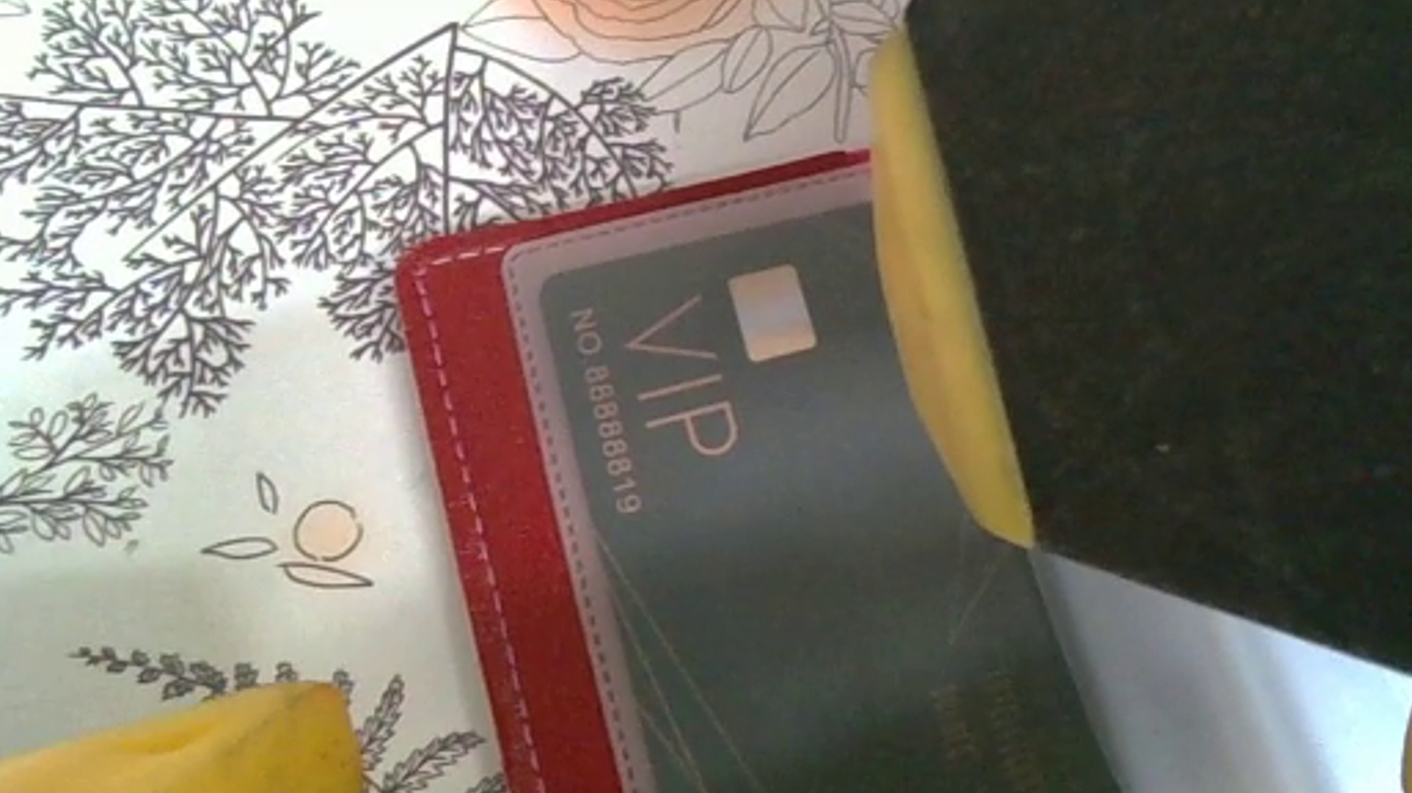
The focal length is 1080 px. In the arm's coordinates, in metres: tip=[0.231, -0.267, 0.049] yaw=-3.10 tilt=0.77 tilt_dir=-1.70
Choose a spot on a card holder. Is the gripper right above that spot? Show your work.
Card holder: at (513, 579)
Where the gripper would land: (846, 713)
Offset right in the image ≈ -0.037 m
Offset up in the image ≈ 0.015 m
Image right, in the arm's axes = (cos(yaw), sin(yaw)) = (cos(-3.10), sin(-3.10)) = (-0.999, -0.042)
Image up, in the arm's axes = (-sin(yaw), cos(yaw)) = (0.042, -0.999)
Move = offset right · image right + offset up · image up = -0.037 · (-0.999, -0.042) + 0.015 · (0.042, -0.999) = (0.038, -0.013) m
Target = tip + move = (0.231, -0.267) + (0.038, -0.013) = (0.269, -0.280) m
Distance to move = √(0.038² + (-0.013)²) = 0.040 m
Lined up (within 0.02 m)? 0.040 ≥ 0.02, so no
